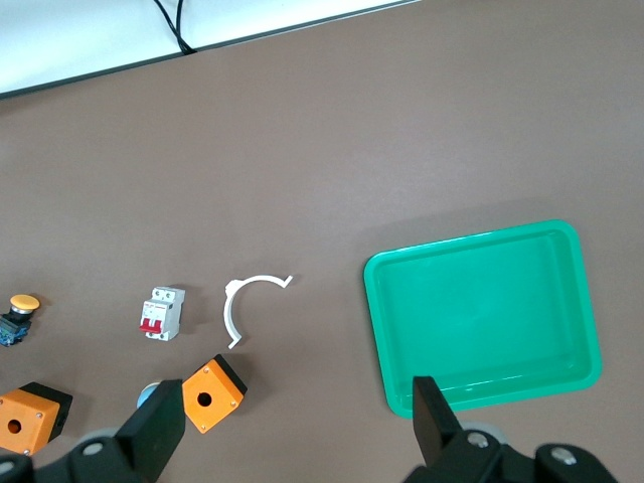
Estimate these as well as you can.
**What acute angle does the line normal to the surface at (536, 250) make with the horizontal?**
89 deg

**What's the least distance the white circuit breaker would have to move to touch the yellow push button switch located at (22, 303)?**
0.20 m

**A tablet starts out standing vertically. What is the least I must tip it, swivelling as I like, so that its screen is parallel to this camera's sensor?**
87 deg

